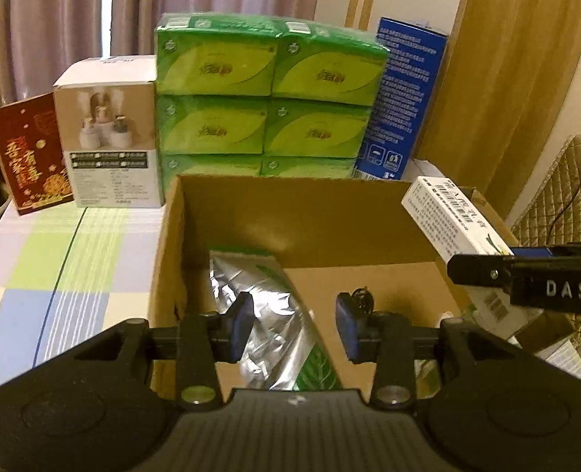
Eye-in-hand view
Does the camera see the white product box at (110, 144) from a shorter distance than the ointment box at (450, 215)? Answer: No.
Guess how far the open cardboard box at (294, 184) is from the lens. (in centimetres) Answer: 30.5 cm.
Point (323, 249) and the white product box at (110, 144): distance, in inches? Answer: 11.2 in.
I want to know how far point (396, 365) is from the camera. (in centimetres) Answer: 7.3 cm.
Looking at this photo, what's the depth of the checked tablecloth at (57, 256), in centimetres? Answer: 33.7 cm.
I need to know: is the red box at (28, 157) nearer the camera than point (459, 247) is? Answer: No.
